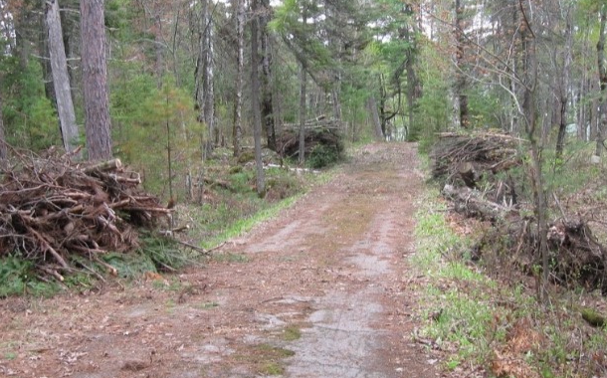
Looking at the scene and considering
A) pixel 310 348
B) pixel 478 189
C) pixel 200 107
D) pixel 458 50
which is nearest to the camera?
pixel 310 348

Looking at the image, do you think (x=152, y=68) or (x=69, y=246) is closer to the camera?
(x=69, y=246)

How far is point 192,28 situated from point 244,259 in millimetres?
17203

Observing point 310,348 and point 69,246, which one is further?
point 69,246

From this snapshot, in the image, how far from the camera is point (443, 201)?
18.0 meters

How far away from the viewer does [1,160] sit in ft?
30.5

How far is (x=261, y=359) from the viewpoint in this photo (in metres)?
5.70

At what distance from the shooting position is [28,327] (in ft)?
21.3

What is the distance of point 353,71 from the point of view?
1111 inches

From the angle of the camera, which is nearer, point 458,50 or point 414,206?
point 458,50

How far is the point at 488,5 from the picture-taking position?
1651 cm

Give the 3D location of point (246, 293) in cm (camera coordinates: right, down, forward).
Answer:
(-85, 156, 849)

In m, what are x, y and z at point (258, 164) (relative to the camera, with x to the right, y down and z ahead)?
(-1.69, -0.90, 21.37)

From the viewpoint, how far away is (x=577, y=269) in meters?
9.35

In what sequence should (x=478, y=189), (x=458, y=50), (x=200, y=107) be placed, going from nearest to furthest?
(x=458, y=50) < (x=478, y=189) < (x=200, y=107)

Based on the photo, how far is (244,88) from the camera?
29.5m

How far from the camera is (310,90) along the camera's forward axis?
4597 cm

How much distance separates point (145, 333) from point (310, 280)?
3.59m

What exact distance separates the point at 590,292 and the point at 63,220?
851 centimetres

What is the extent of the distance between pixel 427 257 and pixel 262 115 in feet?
65.7

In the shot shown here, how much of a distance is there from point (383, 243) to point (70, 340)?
8.00 meters

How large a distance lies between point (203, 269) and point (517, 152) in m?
5.68

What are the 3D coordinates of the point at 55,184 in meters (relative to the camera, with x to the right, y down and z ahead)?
(-3.84, -0.07, 8.77)
